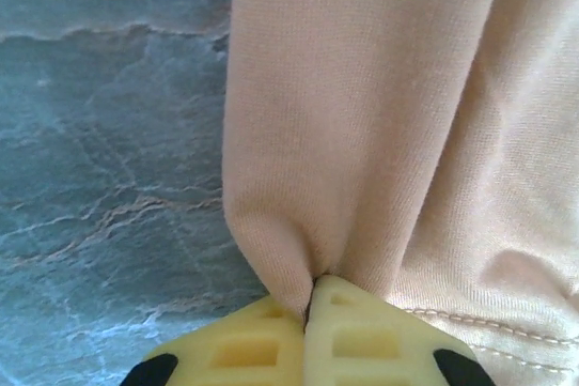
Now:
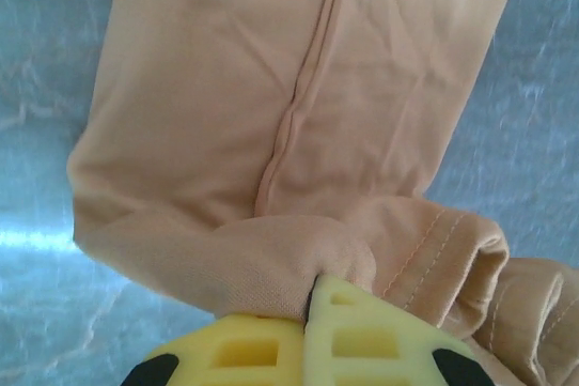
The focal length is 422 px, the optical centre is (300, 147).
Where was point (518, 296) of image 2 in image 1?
out of view
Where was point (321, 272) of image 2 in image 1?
moved
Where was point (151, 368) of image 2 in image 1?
on the gripper
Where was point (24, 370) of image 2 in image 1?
[140, 29]
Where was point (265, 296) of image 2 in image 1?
moved
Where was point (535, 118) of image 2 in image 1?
out of view
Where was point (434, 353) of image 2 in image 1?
on the gripper
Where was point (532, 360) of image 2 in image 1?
out of view
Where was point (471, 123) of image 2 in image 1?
out of view
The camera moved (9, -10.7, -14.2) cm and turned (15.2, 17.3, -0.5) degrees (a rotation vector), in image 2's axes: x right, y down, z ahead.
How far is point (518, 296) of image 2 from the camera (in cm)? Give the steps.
Match in image 1: out of view, so can't triangulate
Depth by eye ≈ 16.4 cm
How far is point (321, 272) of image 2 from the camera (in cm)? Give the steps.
Match in image 1: it moved, so can't triangulate
Depth by eye ≈ 8.7 cm
